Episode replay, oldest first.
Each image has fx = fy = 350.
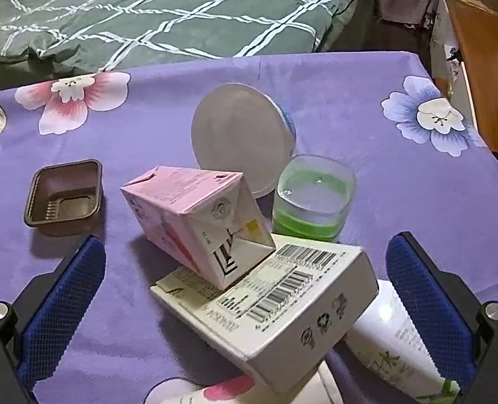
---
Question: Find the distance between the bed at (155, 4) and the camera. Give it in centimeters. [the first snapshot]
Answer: approximately 115.7 cm

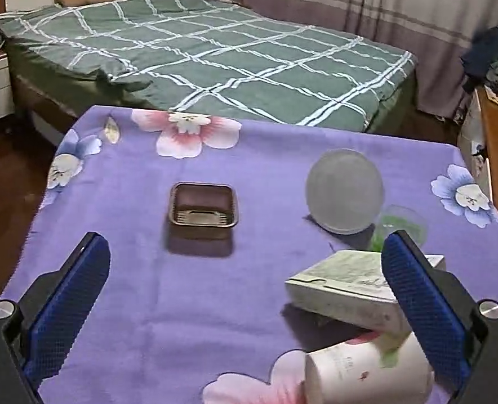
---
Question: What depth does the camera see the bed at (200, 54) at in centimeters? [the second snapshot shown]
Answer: approximately 141.2 cm

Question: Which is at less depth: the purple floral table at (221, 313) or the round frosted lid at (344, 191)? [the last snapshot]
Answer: the purple floral table

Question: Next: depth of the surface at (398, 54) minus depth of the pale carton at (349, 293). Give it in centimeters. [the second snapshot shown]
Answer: approximately 166.9 cm

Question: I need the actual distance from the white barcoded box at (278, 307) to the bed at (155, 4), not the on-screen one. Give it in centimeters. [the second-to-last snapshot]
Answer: approximately 135.1 cm

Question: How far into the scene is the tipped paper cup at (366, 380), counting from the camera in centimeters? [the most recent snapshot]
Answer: approximately 20.3 cm

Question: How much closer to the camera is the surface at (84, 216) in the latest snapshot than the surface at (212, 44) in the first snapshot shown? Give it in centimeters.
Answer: 50.6 cm

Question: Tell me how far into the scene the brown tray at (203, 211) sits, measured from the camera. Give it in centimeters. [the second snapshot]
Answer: approximately 39.3 cm

